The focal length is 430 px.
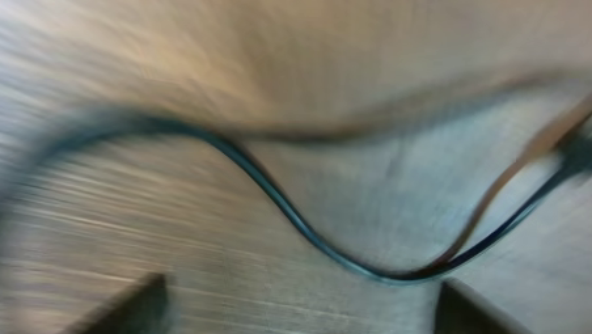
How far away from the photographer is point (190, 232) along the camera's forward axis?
0.12 m

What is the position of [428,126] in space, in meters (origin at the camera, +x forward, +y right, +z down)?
(0.128, 0.040, -0.012)

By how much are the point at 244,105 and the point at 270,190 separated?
2.6 centimetres

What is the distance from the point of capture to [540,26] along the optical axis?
0.13m

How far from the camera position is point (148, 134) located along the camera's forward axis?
0.11m

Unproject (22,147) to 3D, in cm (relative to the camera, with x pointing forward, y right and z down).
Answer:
(10.1, -6.4, -0.5)

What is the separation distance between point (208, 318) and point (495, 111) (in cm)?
10.9

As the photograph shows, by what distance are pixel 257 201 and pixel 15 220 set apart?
60 mm

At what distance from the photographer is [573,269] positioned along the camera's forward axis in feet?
0.54

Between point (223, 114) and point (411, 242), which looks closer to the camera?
point (223, 114)

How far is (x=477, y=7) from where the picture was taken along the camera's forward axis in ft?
0.39

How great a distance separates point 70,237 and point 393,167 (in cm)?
9.1

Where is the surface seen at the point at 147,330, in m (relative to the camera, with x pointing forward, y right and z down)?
(0.086, -0.029, 0.032)

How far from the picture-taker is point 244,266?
127 millimetres

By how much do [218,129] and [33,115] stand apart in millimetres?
43

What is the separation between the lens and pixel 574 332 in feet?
0.58

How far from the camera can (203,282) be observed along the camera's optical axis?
0.12 m

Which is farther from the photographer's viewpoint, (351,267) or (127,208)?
(351,267)

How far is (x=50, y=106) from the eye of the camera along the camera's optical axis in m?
0.10

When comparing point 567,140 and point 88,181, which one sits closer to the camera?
point 88,181

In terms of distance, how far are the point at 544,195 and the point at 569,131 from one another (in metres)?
0.02
